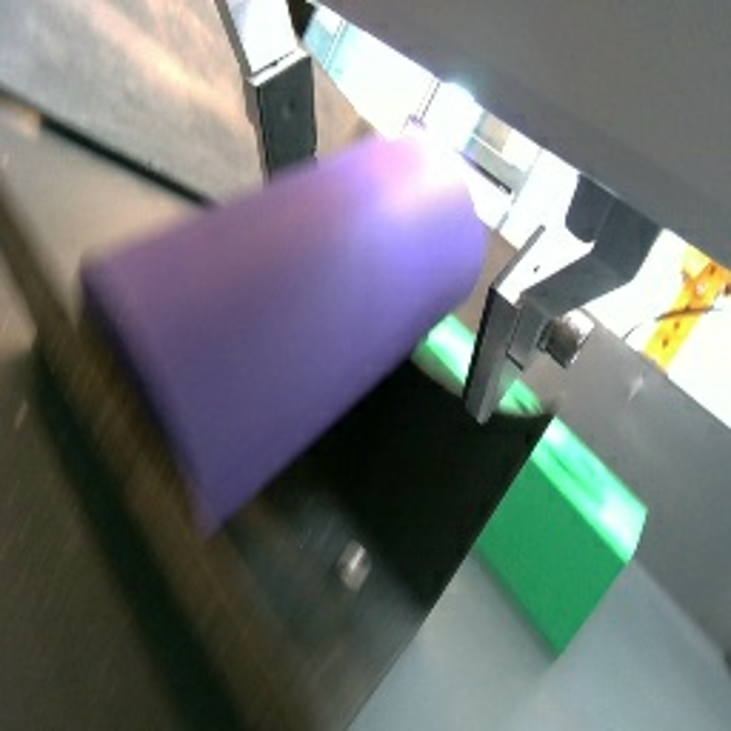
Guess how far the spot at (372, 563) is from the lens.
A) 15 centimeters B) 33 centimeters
A) 15 centimeters
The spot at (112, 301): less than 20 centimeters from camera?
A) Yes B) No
A) Yes
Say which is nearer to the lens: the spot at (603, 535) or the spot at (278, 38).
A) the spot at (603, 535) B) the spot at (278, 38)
B) the spot at (278, 38)
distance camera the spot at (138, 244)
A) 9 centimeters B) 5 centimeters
A) 9 centimeters
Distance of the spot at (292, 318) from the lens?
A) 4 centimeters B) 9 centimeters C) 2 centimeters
B) 9 centimeters
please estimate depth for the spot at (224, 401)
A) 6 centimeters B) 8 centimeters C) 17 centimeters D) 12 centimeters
B) 8 centimeters
